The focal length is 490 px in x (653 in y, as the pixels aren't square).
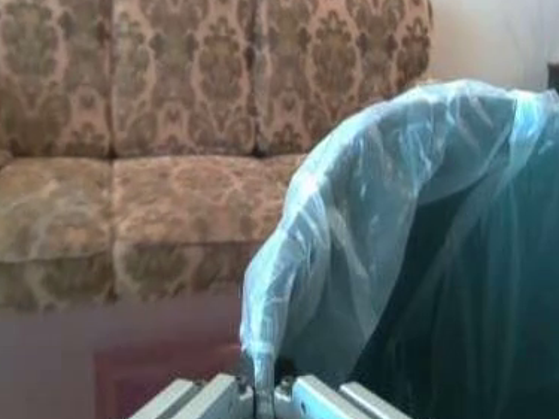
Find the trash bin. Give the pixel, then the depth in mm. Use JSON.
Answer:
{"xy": [497, 278], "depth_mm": 319}

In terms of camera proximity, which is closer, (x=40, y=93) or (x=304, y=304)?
(x=304, y=304)

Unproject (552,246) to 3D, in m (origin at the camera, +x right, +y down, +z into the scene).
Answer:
(0.163, 0.017, 0.307)

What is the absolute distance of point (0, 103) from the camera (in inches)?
59.93

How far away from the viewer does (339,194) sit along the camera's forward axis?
271 mm

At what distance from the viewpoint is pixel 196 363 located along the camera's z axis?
74.4 centimetres

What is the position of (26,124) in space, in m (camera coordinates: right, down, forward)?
(-0.854, -0.215, 1.556)

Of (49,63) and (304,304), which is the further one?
(49,63)

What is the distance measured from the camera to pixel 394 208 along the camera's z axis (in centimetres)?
28.1

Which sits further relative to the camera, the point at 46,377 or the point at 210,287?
the point at 210,287

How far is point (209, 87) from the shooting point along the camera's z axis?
1767mm

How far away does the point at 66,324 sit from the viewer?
2.595 feet

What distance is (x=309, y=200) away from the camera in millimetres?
257

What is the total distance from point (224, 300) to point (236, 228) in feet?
1.212

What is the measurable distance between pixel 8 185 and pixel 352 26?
1302 mm

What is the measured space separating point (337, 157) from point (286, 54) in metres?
1.627

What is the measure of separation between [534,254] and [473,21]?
241.8cm

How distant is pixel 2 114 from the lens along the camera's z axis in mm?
1526
